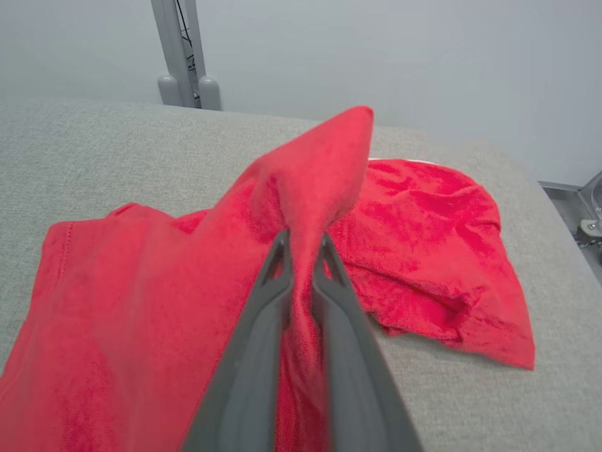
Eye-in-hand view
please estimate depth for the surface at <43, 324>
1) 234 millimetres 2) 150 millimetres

2

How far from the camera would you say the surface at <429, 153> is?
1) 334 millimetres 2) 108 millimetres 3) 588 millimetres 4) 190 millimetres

1

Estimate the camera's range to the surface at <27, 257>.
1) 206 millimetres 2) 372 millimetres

1

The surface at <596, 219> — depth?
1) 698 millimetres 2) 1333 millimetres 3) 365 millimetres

1

